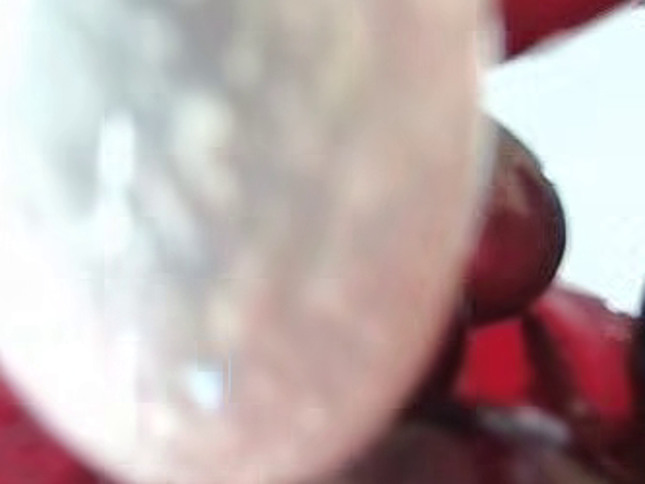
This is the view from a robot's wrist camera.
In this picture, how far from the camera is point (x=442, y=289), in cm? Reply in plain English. The distance from the camera to point (x=442, y=289) is 6.9 cm.
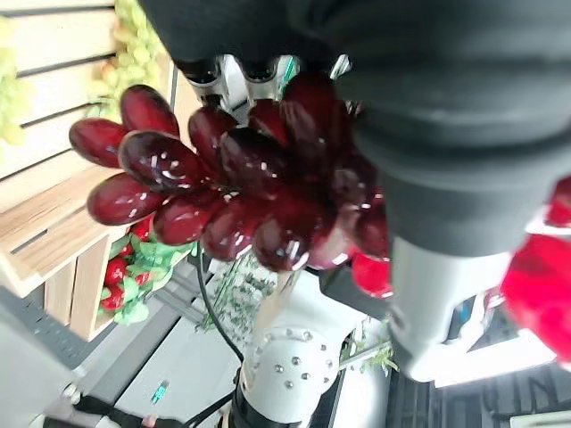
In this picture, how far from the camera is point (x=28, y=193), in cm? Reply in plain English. The distance from the camera to point (x=28, y=193) is 38.1 cm.
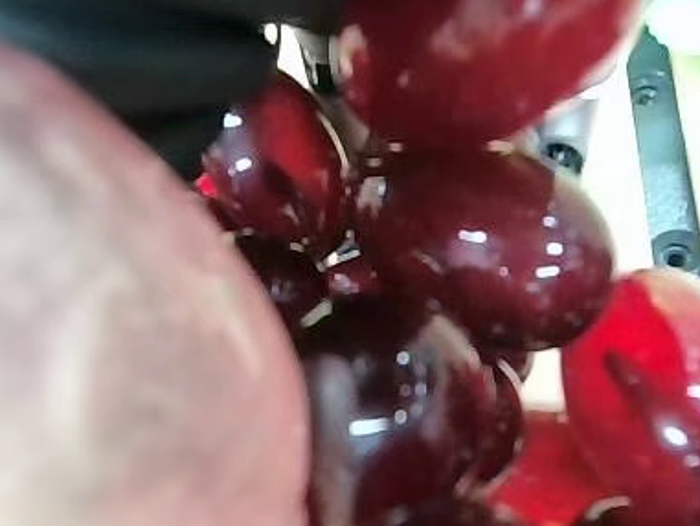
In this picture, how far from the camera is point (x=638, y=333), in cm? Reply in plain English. The distance from the camera to point (x=638, y=333) is 8.3 cm.
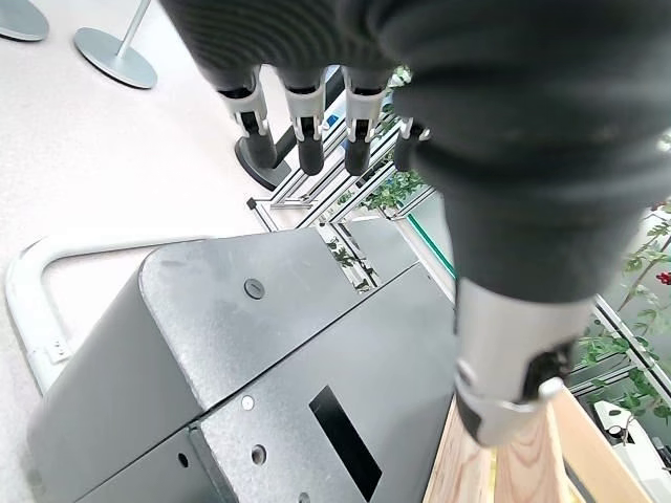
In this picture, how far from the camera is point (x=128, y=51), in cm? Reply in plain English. The distance from the camera to point (x=128, y=51) is 121.9 cm.
